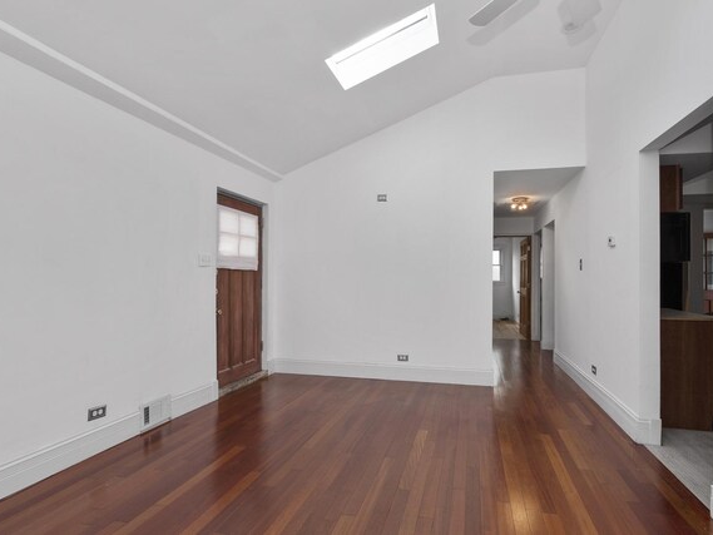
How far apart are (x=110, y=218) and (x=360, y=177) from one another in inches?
120

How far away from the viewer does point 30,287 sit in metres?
2.55

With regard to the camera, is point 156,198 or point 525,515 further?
point 156,198

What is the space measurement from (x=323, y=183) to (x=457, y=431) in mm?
3359

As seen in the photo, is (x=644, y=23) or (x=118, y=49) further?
(x=644, y=23)

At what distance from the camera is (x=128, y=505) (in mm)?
2345

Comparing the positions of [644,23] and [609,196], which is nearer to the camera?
[644,23]

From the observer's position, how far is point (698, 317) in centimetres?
370

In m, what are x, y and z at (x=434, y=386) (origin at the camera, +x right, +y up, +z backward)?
(0.88, -1.35, -4.99)

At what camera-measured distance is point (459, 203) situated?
513 cm

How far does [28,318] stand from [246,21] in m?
2.32

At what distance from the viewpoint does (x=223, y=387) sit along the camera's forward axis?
4.60 metres

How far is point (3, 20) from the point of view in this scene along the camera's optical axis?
221cm

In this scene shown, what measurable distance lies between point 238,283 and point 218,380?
3.53 feet

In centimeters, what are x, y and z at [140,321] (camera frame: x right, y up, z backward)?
(-170, -43, -341)

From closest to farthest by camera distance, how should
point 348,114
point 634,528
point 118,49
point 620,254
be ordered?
point 634,528
point 118,49
point 620,254
point 348,114

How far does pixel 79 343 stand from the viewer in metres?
2.87

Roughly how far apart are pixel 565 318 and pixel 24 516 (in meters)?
5.76

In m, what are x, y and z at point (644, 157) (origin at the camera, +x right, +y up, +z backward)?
(2.17, 0.83, -3.37)

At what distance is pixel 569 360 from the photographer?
556 centimetres

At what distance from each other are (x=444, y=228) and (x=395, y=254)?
0.65 m

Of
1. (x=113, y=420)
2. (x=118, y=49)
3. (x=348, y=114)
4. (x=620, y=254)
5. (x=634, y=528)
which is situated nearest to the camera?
(x=634, y=528)

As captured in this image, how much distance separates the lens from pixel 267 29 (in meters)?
3.06
